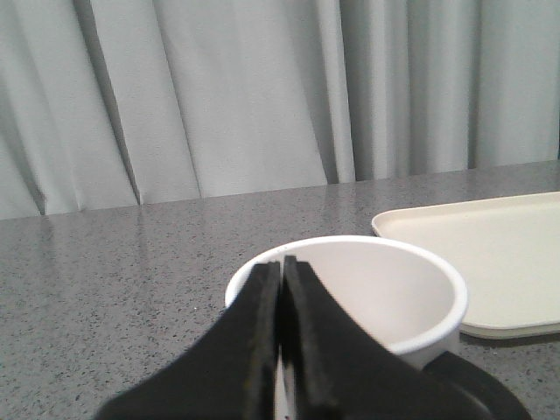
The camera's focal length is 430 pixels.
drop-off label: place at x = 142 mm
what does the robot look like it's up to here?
gripping or handling a white cup-like object
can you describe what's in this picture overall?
a white, round-rimmed cup or bowl sits up close to the camera with a dark gripper finger in front of it. a cream, flat dish with rounded corners is on the right, on a speckled grey surface. pale grey curtains hang across the back.
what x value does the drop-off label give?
the label gives x as 142 mm.
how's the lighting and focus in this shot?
the lighting is soft and even, and the dark gripper part up close looks blurry.
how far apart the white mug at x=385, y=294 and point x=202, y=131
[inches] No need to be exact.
19
